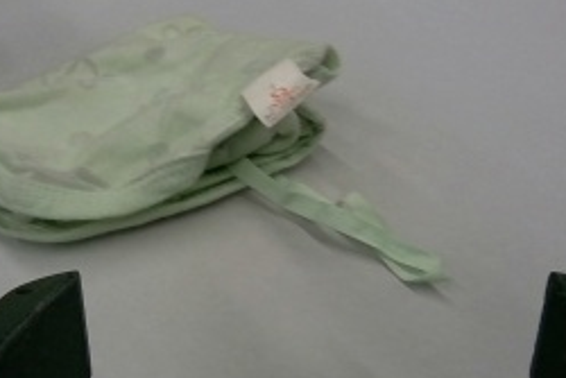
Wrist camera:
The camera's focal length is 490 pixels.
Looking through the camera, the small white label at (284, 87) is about 6.1 inches away.
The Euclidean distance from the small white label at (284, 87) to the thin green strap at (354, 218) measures 2.0 inches.
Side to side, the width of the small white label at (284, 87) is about 0.7 inches.
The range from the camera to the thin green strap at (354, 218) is 6.8 inches.
